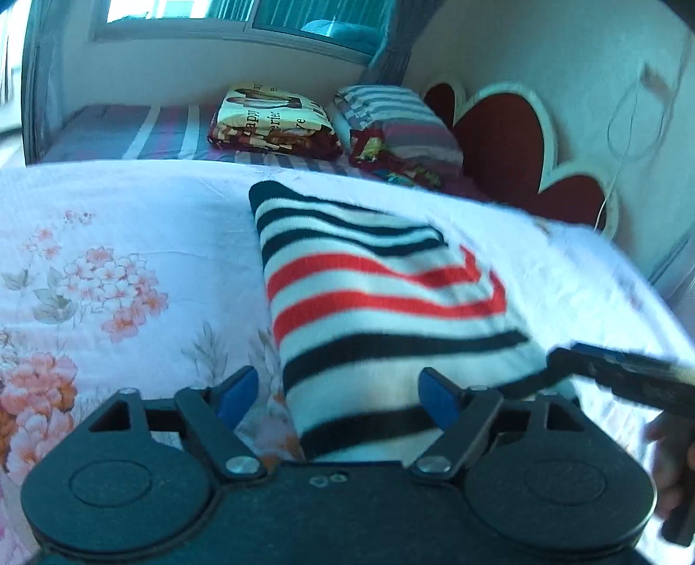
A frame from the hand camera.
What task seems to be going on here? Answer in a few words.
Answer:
folding clothing
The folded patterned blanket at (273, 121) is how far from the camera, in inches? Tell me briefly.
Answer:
I'd estimate 40.0 inches.
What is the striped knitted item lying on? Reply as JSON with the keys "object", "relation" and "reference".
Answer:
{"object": "striped knitted item", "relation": "on", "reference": "white floral sheet"}
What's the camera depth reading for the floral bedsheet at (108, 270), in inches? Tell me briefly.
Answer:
Its depth is about 7.5 inches.
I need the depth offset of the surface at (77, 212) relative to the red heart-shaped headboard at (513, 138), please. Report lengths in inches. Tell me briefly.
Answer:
Estimated -40.8 inches.
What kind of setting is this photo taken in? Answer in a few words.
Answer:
a bedroom
